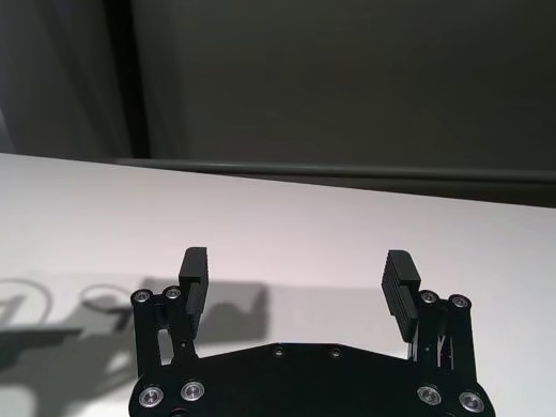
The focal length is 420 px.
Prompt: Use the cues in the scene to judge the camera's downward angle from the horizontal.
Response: 31 degrees

